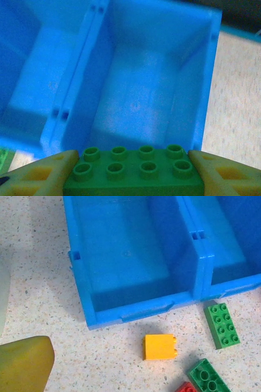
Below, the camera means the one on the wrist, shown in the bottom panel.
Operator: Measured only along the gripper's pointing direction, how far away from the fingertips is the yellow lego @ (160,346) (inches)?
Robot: 5.8 in
